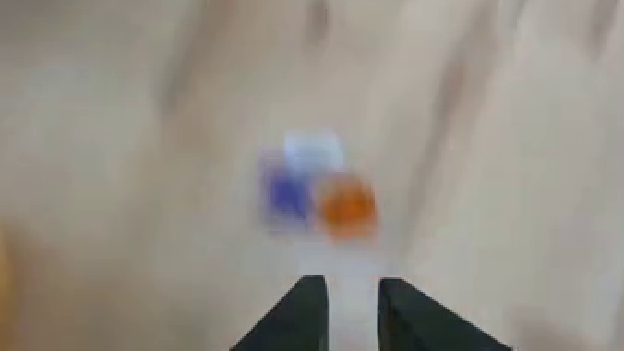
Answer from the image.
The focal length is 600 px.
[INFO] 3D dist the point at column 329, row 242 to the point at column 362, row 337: 40 mm.
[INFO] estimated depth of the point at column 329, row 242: 244 mm.
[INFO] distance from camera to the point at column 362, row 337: 239 mm.
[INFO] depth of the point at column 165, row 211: 237 mm.
